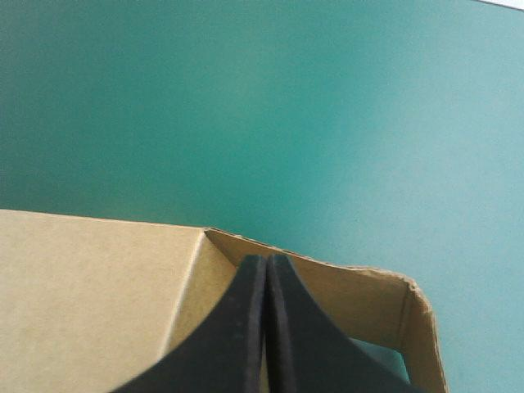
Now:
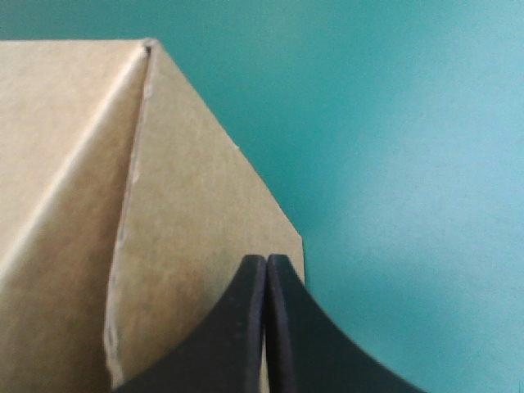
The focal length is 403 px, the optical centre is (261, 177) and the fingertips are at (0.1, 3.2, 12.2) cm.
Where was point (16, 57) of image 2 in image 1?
[128, 233]
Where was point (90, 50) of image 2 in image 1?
[174, 232]
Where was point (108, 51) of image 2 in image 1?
[184, 234]
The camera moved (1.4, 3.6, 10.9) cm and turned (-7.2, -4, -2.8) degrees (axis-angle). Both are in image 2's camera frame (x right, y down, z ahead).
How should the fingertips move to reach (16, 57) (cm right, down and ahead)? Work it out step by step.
Match in image 1: (128, 233)
Lens distortion: small
Without the rotation = (128, 233) rotated by (7.2, 4, 2.8) degrees = (158, 176)
Disparity in x = 158 − 16 = 142 px
Pixels from centre = 158 − 261 = -103 px
Depth = (focal length × move right − pixels from centre × move ahead) ÷ disparity = (403 × 1.4 − (-103) × 10.9) ÷ 142 = (564.2 − (-1122.7)) ÷ 142 = 1686.9 ÷ 142 = 11.9 cm
Right of the camera = (x − centre x) × depth ÷ focal length = (16 − 261) × 11.9 ÷ 403 = -7.2 cm
Down from the camera = (y − centre y) × depth ÷ focal length = (57 − 177) × 11.9 ÷ 403 = -3.5 cm
Offset = (right, down, depth) − fingertips = (-7.2, -3.5, 11.9) − (0.1, 3.2, 12.2) = (-7.3, -6.7, -0.3) cm
Would the fingertips close on that exact spot? no
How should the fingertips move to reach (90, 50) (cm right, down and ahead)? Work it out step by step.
Match in image 1: (174, 232)
Lens distortion: small
Without the rotation = (174, 232) rotated by (7.2, 4, 2.8) degrees = (202, 177)
Disparity in y = 177 − 50 = 127 px
Pixels from centre = 177 − 177 = 0 px
Depth = (focal length × move down − pixels from centre × move ahead) ÷ disparity = (403 × 3.6 − 0 × 10.9) ÷ 127 = (1450.8 − 0) ÷ 127 = 1450.8 ÷ 127 = 11.4 cm
Right of the camera = (x − centre x) × depth ÷ focal length = (90 − 261) × 11.4 ÷ 403 = -4.8 cm
Down from the camera = (y − centre y) × depth ÷ focal length = (50 − 177) × 11.4 ÷ 403 = -3.6 cm
Offset = (right, down, depth) − fingertips = (-4.8, -3.6, 11.4) − (0.1, 3.2, 12.2) = (-4.9, -6.8, -0.8) cm
Would the fingertips close on that exact spot? no
